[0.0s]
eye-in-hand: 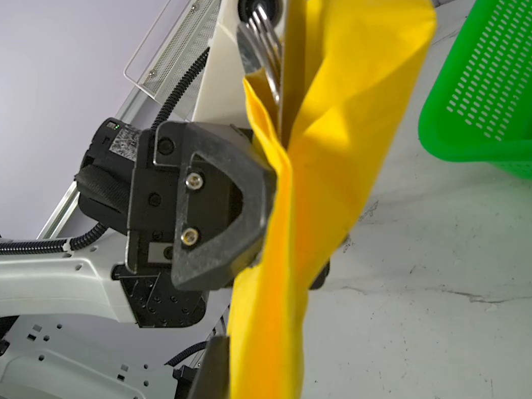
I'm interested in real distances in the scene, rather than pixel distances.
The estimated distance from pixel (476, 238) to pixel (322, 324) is 22cm.
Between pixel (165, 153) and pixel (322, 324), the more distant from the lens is pixel (322, 324).
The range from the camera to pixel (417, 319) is 39cm.
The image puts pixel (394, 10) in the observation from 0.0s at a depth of 8cm.
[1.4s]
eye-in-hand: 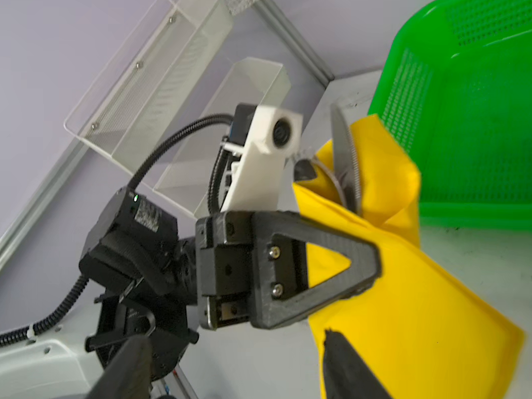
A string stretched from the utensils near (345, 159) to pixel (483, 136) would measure 39cm.
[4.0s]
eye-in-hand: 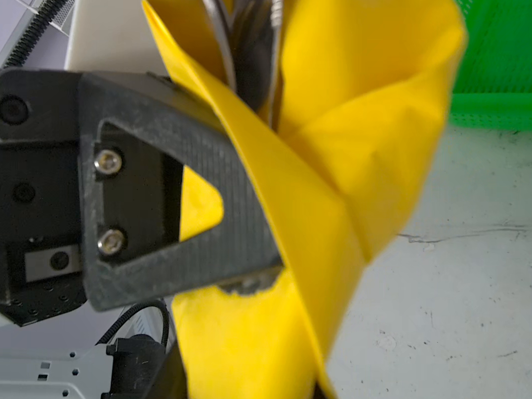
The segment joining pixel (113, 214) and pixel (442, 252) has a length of 33cm.
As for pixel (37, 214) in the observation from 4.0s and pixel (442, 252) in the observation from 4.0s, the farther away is pixel (442, 252) in the observation from 4.0s.
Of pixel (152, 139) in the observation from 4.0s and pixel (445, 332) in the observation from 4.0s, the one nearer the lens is pixel (152, 139) in the observation from 4.0s.
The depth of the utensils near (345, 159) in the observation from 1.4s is 21cm.
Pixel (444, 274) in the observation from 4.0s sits 34cm from the camera.
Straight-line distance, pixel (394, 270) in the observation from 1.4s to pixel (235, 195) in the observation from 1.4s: 11cm.
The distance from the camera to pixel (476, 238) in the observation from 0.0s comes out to 38cm.
